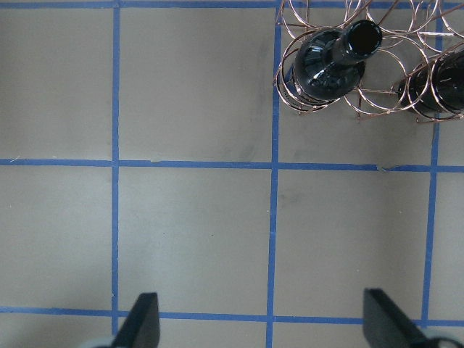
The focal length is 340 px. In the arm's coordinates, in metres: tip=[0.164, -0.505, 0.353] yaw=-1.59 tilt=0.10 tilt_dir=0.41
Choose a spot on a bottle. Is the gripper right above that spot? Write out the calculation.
Bottle: pixel (329, 64)
Spot straight below the gripper: (252, 210)
Error right in the image: about 0.073 m
Error up in the image: about 0.159 m
Image right, in the arm's axes = (cos(yaw), sin(yaw)) = (cos(-1.59), sin(-1.59)) = (-0.019, -1.000)
Image up, in the arm's axes = (-sin(yaw), cos(yaw)) = (1.000, -0.019)
Move = error right * image right + error up * image up = 0.073 * (-0.019, -1.000) + 0.159 * (1.000, -0.019) = (0.158, -0.076) m
New position = tip + move = (0.164, -0.505) + (0.158, -0.076) = (0.322, -0.581) m
Length of the move = sqrt(0.158^2 + (-0.076)^2) = 0.175 m
Lined up (within 0.02 m)? 0.175 >= 0.02, so no
